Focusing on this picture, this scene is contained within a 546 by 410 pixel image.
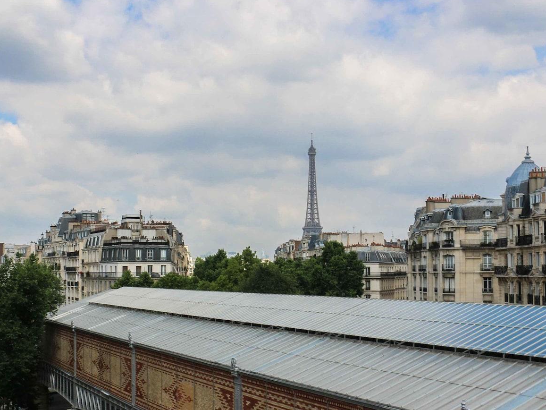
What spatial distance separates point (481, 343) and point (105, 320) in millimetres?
20810

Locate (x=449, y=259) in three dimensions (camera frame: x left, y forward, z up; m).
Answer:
(-14.78, 61.97, -4.55)

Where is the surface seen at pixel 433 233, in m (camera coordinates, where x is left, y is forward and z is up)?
(-14.08, 64.94, -2.49)

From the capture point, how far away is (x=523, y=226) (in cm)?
5159

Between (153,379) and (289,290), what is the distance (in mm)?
37662

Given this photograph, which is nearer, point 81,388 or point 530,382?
point 530,382

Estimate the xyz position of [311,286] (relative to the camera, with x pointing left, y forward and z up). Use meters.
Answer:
(-3.60, 68.51, -7.67)

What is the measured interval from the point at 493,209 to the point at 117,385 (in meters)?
43.9

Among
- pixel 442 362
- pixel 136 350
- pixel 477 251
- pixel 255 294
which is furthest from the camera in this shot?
pixel 477 251

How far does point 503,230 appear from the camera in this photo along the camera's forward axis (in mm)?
54784

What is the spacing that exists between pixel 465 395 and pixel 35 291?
28.4 meters

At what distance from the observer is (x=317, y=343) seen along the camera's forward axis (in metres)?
21.2

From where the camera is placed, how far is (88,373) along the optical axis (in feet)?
103

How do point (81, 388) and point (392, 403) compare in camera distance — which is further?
point (81, 388)

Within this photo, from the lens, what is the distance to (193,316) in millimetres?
29077

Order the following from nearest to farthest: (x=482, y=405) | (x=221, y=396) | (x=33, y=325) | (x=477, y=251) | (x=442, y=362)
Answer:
1. (x=482, y=405)
2. (x=442, y=362)
3. (x=221, y=396)
4. (x=33, y=325)
5. (x=477, y=251)

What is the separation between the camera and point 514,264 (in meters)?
52.2

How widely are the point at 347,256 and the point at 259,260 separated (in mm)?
8894

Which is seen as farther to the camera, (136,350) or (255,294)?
(255,294)

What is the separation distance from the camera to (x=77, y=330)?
33.3 metres

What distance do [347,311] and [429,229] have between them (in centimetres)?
4314

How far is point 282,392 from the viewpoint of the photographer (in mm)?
17743

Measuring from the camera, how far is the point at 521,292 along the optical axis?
51.2 m
